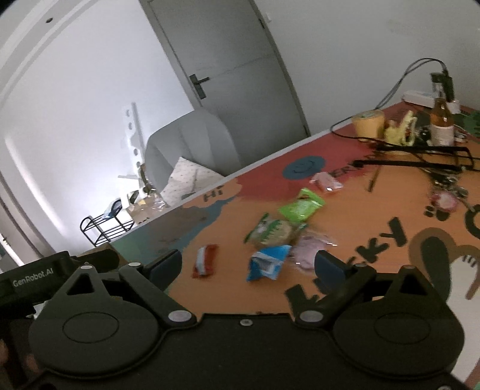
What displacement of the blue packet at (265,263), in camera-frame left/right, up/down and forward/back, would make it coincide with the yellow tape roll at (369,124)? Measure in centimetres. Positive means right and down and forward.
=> 23.8, -23.5, 15.0
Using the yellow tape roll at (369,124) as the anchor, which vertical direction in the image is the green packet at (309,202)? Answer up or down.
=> down
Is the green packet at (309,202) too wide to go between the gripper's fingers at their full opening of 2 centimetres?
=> yes
